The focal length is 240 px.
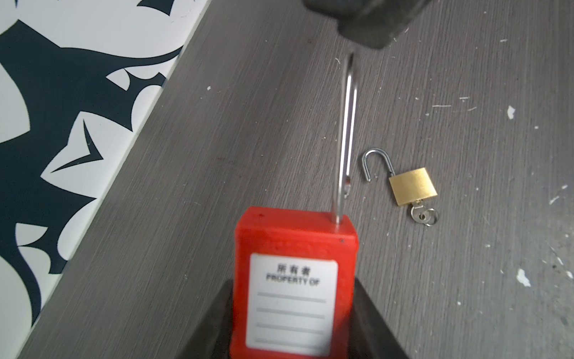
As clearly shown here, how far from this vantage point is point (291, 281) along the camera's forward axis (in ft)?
0.255

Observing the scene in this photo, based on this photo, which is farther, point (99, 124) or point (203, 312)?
point (99, 124)

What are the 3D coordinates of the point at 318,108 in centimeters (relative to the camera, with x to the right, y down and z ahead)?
(4.2, -8.6, 30.0)

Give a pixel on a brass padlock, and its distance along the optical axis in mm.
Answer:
(413,187), 228 mm

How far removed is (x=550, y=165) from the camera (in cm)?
20.3

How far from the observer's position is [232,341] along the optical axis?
0.083 m

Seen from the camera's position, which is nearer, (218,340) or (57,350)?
(218,340)

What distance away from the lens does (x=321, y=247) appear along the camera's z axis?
0.249ft

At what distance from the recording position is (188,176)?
347 mm

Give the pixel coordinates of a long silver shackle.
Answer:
(344, 128)

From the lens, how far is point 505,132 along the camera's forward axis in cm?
22.1

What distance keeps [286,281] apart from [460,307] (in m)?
0.197

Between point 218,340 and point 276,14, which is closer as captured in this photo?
point 218,340

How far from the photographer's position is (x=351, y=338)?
0.083 m

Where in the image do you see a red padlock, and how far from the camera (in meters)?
(292,285), 0.078 meters

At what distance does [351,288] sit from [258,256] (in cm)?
3.0

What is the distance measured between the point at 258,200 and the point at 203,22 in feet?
1.251

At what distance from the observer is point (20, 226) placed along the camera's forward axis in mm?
355

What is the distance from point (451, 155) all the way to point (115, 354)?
0.428 m

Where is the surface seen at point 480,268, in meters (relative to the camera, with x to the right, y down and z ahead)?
(0.159, 0.067, 0.203)
